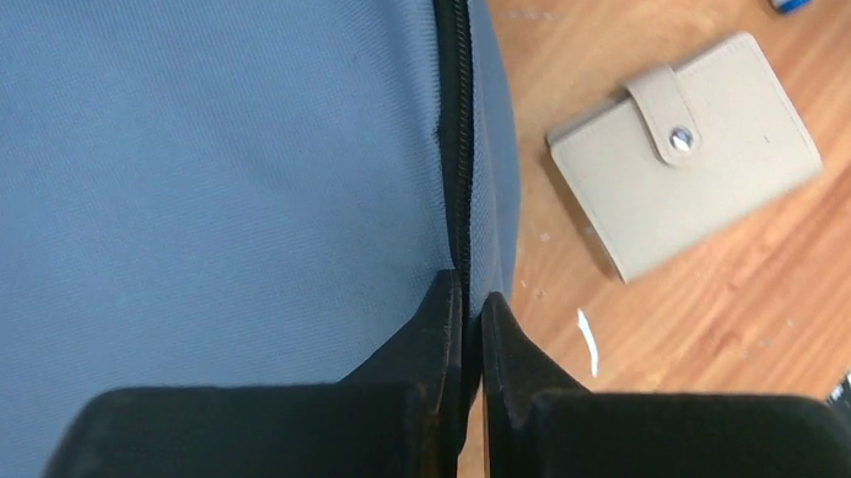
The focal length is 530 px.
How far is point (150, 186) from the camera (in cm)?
21.4
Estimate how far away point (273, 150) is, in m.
0.210
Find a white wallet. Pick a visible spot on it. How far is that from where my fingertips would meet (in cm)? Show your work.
Where the fingertips would meet: pixel (478, 298), depth ~ 14.9 cm
White wallet: pixel (690, 152), depth ~ 23.3 cm
Forward = object depth - fingertip depth = 23.3 - 14.9 = 8.4 cm
Right of the fingertips ~ 9.3 cm
Down from the fingertips ~ -5.4 cm
Distance = sqrt(forward**2 + right**2 + down**2) = sqrt(8.4**2 + 9.3**2 + (-5.4)**2) = 13.6 cm
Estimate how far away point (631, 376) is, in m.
0.261
